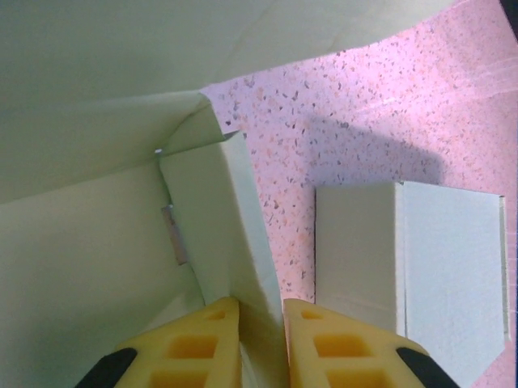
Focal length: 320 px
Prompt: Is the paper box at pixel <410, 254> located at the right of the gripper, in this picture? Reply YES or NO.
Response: YES

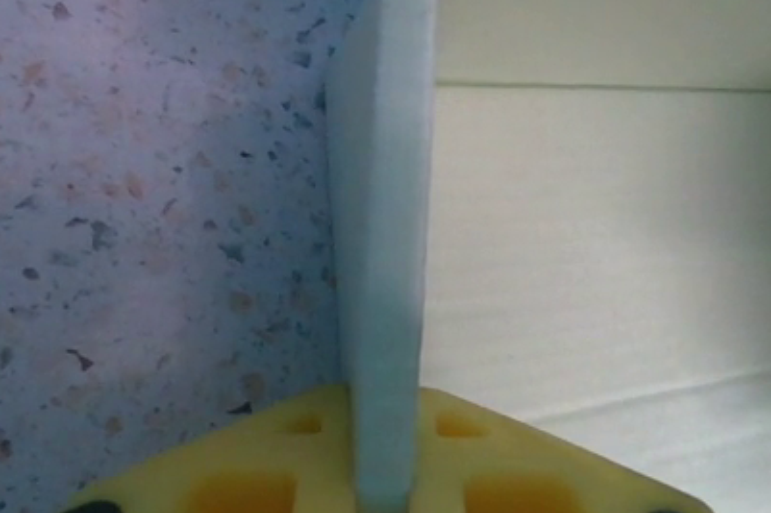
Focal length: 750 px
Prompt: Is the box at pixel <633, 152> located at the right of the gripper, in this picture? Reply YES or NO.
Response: YES

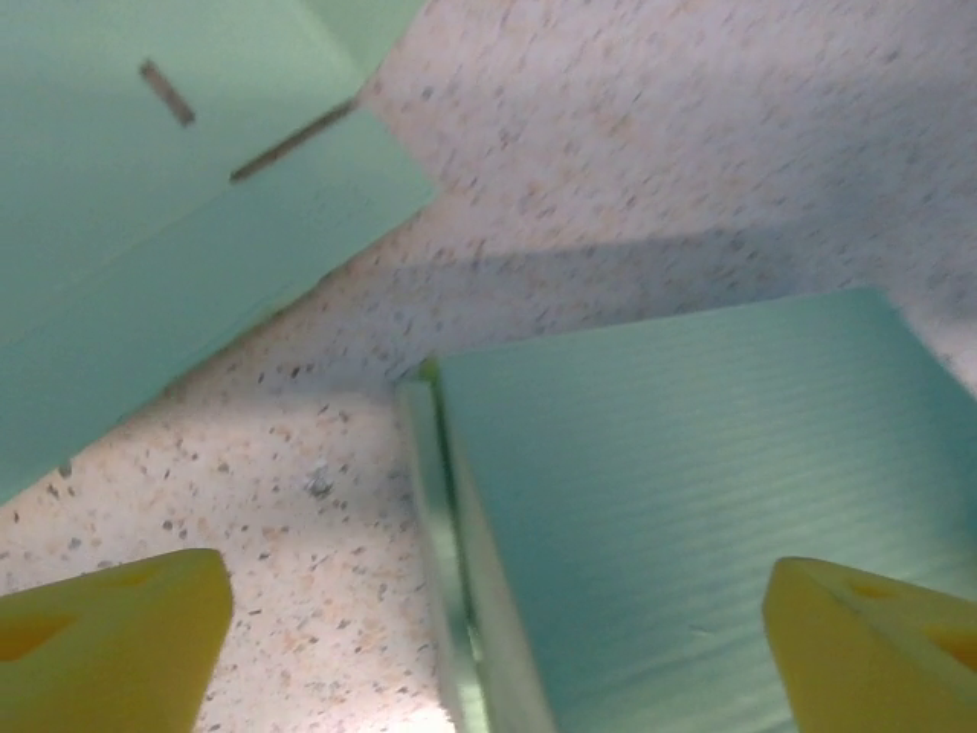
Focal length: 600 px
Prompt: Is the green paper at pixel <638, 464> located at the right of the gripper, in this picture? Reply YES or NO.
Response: YES

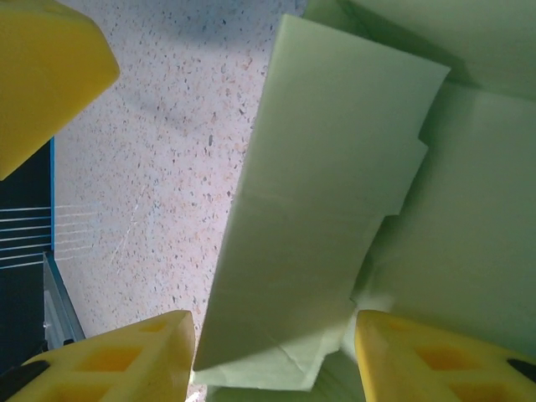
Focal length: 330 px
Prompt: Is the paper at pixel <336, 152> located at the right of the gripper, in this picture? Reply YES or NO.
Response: YES

